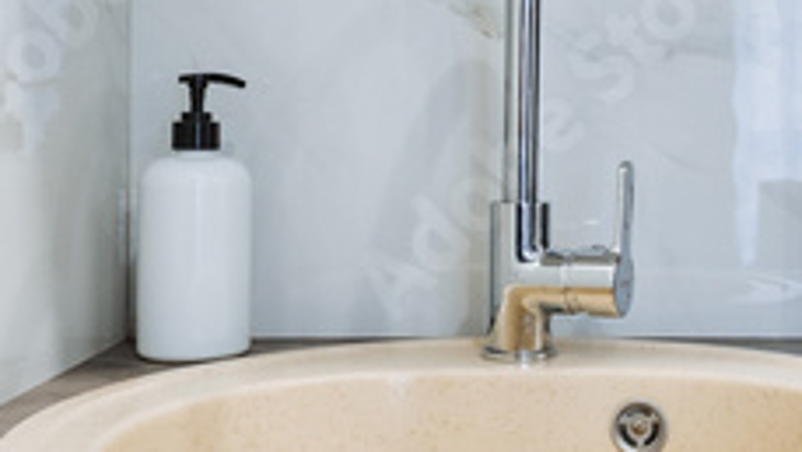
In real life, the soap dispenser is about 17.7 centimeters long.
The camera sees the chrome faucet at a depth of 98.9 centimeters.
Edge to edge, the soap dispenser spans 6.8 centimeters.
